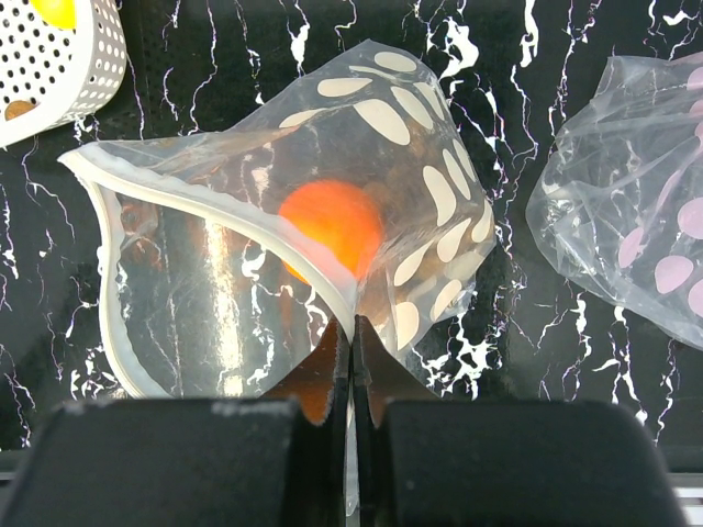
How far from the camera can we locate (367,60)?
1.063 feet

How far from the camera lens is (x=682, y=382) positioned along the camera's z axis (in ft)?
1.245

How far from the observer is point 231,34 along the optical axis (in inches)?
13.26

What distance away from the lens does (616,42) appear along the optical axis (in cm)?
32.6

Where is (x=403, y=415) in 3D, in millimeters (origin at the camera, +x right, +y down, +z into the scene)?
(4, 13, 39)

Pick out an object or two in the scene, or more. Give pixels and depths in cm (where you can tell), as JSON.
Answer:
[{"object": "orange", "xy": [328, 224]}, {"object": "zip-top bag", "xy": [220, 287], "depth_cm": 37.7}]

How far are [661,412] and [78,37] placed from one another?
539mm

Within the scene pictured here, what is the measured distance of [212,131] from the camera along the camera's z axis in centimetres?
35.1

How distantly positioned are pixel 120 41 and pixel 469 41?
10.50 inches

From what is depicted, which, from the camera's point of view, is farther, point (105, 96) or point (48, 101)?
point (105, 96)

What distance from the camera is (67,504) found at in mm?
29

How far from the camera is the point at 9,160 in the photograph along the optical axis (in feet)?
1.193

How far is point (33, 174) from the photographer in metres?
0.365

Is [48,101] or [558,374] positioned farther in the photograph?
[558,374]

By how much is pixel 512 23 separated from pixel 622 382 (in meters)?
0.319

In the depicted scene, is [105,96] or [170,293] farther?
[170,293]

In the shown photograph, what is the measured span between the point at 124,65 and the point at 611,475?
0.402 meters

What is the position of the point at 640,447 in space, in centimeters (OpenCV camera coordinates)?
(2.1, 1.3, 3.1)
